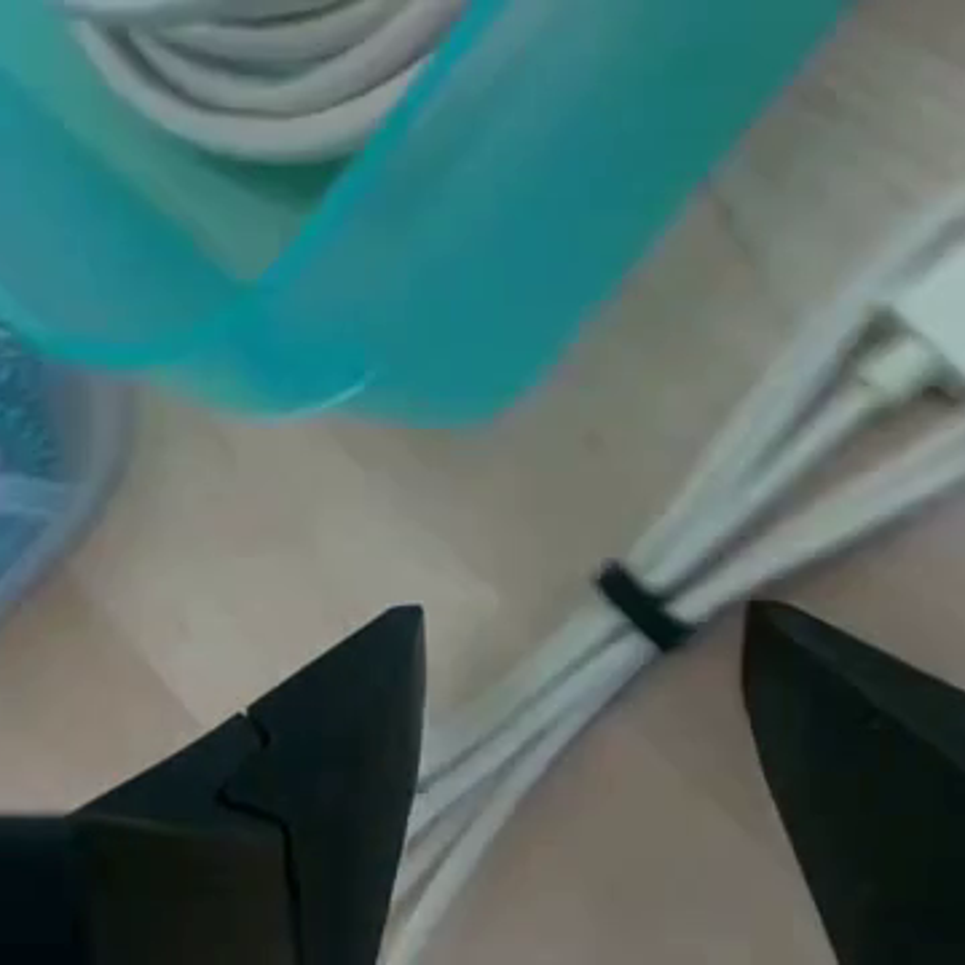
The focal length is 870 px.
- Find the gripper-frame vertical offset from the pointing axis to the teal bin at [521, 188]. [centimeters]
- Up 5.3 centimeters
- how much to nudge the hand left or right for the teal bin at [521, 188]
[centimeters]
- Left 0.8 centimeters
- Forward distance along the gripper's pointing direction, fingertips to the teal bin at [521, 188] in centimeters?
- Around 0.6 centimeters
